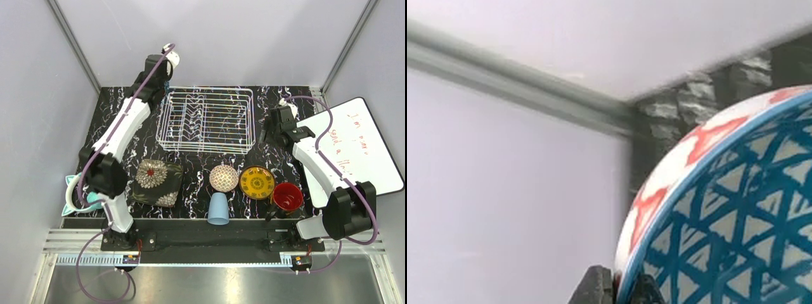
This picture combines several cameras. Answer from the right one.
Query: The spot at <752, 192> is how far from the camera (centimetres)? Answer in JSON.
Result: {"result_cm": 16.9}
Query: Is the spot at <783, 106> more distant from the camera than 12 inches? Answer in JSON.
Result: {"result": false}
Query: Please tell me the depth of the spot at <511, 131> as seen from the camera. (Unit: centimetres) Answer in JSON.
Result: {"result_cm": 54.9}
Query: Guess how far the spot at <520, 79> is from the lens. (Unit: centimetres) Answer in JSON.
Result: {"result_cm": 55.5}
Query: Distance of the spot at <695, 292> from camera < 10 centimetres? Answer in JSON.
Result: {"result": false}
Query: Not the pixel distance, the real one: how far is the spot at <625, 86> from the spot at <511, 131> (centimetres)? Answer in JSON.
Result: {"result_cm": 14.5}
